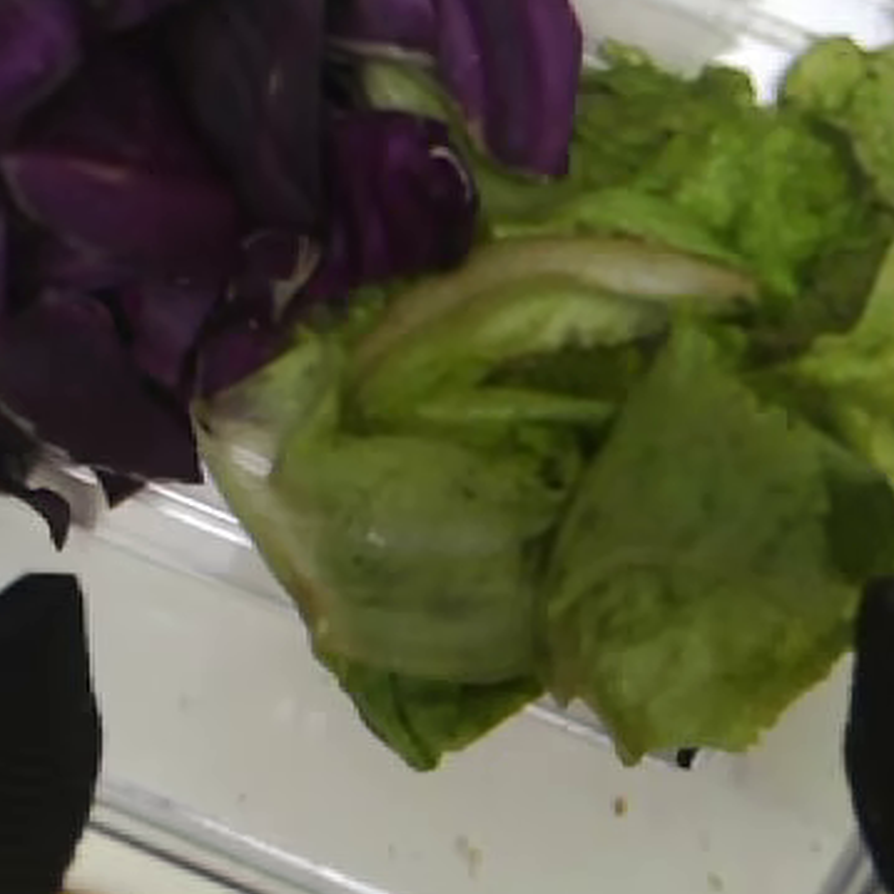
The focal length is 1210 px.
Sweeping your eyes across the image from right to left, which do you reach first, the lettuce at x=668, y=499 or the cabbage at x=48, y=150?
the lettuce
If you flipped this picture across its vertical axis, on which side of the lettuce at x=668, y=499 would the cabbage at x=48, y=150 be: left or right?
right
